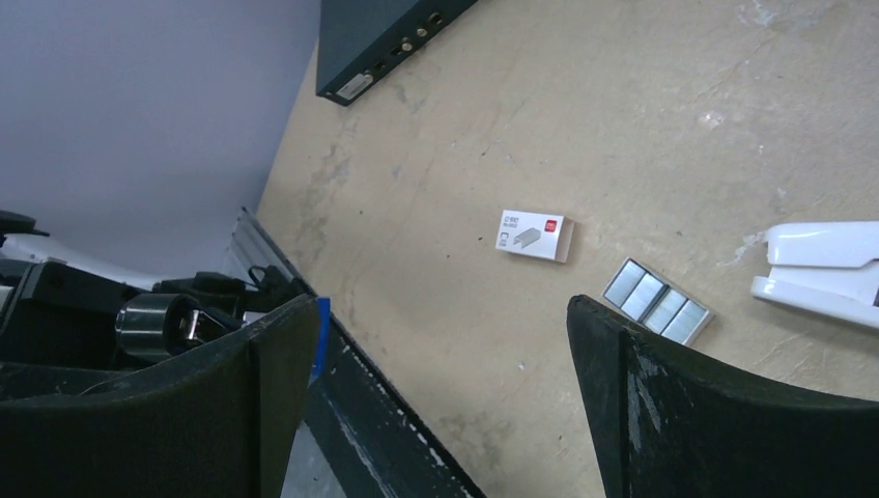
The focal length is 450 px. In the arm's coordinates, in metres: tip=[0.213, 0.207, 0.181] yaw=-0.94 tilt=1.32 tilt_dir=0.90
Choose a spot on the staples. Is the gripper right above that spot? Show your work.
Staples: pixel (657, 302)
Going straight down, the gripper lands at: (656, 342)
Offset right in the image ≈ 0.007 m
Offset up in the image ≈ 0.021 m
Image right, in the arm's axes = (cos(yaw), sin(yaw)) = (cos(-0.94), sin(-0.94)) = (0.590, -0.808)
Image up, in the arm's axes = (-sin(yaw), cos(yaw)) = (0.808, 0.590)
Move = offset right · image right + offset up · image up = 0.007 · (0.590, -0.808) + 0.021 · (0.808, 0.590) = (0.021, 0.007) m
New position = tip + move = (0.213, 0.207) + (0.021, 0.007) = (0.234, 0.214) m
Length of the move = √(0.021² + 0.007²) = 0.022 m
Lined up (within 0.02 m)? 0.022 ≥ 0.02, so no
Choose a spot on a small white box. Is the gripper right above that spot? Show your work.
Small white box: pixel (535, 234)
Going straight down, the gripper lands at: (656, 342)
Offset right in the image ≈ -0.066 m
Offset up in the image ≈ 0.079 m
Image right, in the arm's axes = (cos(yaw), sin(yaw)) = (cos(-0.94), sin(-0.94)) = (0.590, -0.808)
Image up, in the arm's axes = (-sin(yaw), cos(yaw)) = (0.808, 0.590)
Move = offset right · image right + offset up · image up = -0.066 · (0.590, -0.808) + 0.079 · (0.808, 0.590) = (0.025, 0.100) m
New position = tip + move = (0.213, 0.207) + (0.025, 0.100) = (0.238, 0.307) m
Length of the move = √(0.025² + 0.100²) = 0.103 m
Lined up (within 0.02 m)? 0.103 ≥ 0.02, so no
